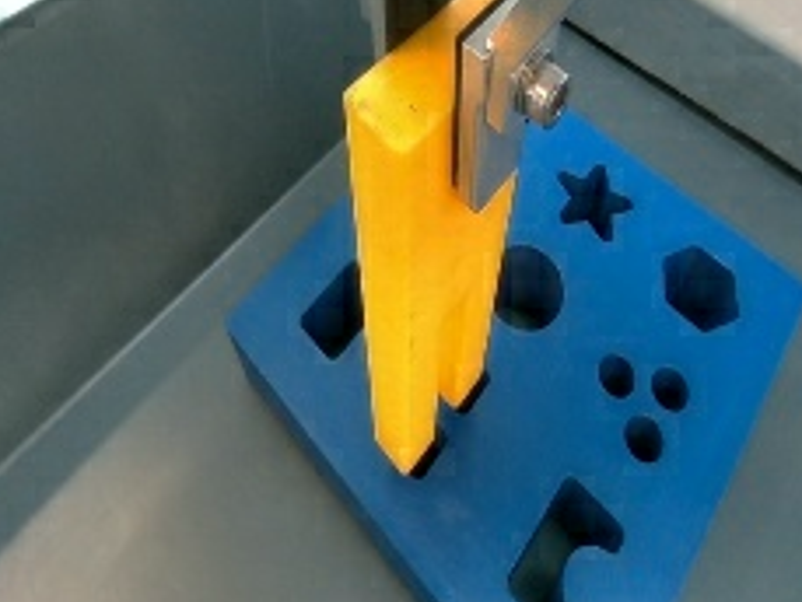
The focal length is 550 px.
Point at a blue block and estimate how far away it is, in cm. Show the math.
Position in the image: (555, 498)
Edge pixels: (384, 548), (716, 217)
Apparent size = √((716 − 384)² + (548 − 217)²) = 469 px
Actual size ≈ 23.5 cm
Distance = focal length × actual size / apparent size = 550 × 23.5 / 469 = 27.6 cm
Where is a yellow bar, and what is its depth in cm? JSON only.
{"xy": [429, 264], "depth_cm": 16.2}
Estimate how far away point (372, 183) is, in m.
0.139
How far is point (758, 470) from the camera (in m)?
0.304
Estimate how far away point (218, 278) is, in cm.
36.3
